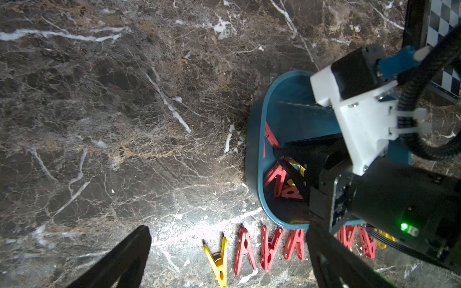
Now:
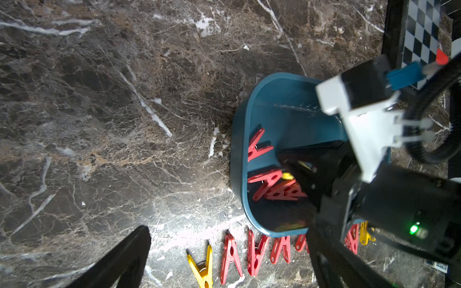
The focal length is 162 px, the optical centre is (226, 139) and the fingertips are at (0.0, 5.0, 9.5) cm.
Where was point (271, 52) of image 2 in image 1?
[285, 52]
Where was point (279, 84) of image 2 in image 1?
[293, 82]
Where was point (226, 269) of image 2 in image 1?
[240, 261]
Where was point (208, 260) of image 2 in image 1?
[223, 251]
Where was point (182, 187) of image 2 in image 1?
[199, 180]
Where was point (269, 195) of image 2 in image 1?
[283, 193]
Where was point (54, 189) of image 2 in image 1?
[89, 177]
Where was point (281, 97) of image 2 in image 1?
[296, 95]
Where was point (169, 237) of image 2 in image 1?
[187, 226]
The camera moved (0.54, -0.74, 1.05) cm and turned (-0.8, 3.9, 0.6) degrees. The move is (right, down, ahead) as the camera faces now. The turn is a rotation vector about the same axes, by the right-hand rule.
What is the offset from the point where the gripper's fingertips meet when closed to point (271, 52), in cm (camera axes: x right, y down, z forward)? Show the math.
In image 1: (285, 52)
Lens distortion: small
With the camera's turn undone = (285, 52) rotated by (0.8, -3.9, -0.6) degrees = (272, 50)
Disparity in y = 50 - 52 = -2 px, too small to triangulate
Depth ≈ 24.7 cm
Right of the camera ≈ 6.9 cm
Down from the camera ≈ -12.5 cm
From the fingertips = (right, down, depth) - fingertips = (6.9, -12.5, 24.7) - (0.0, 5.0, 9.5) = (6.9, -17.5, 15.2) cm
Between the fingers? no
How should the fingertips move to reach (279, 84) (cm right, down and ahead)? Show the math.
In image 1: (293, 82)
Lens distortion: small
With the camera's turn undone = (293, 82) rotated by (0.8, -3.9, -0.6) degrees = (280, 80)
Disparity in y = 80 - 84 = -4 px, too small to triangulate
Depth ≈ 18.8 cm
Right of the camera ≈ 6.2 cm
Down from the camera ≈ -6.0 cm
From the fingertips = (right, down, depth) - fingertips = (6.2, -6.0, 18.8) - (0.0, 5.0, 9.5) = (6.2, -11.0, 9.3) cm
Between the fingers? no
